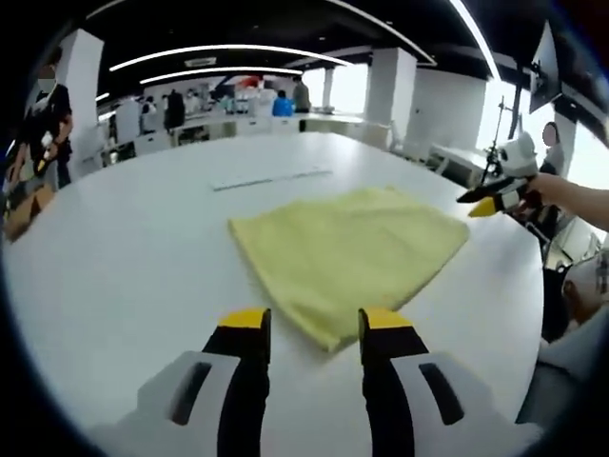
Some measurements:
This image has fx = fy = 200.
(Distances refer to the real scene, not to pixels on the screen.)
spatial distance the spot at <305, 280> to the spot at <457, 353>: 6.9 inches
distance camera to the spot at <457, 353>: 5.0 inches
distance from the spot at <341, 117> to the spot at <346, 347>: 144.4 inches
distance camera to the spot at <305, 280>: 7.8 inches
range to the spot at <304, 238>: 10.3 inches
foreground pick, the spot at <362, 117> vs the spot at <441, 153>: the spot at <441, 153>
distant one of the spot at <346, 347>, the spot at <341, 117>: the spot at <341, 117>
